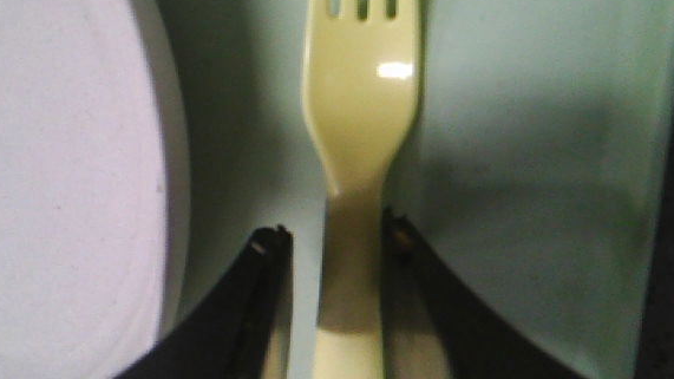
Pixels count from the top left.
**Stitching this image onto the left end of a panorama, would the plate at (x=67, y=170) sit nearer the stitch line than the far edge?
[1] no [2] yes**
[1] no

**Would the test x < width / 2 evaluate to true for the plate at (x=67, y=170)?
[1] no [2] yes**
[2] yes

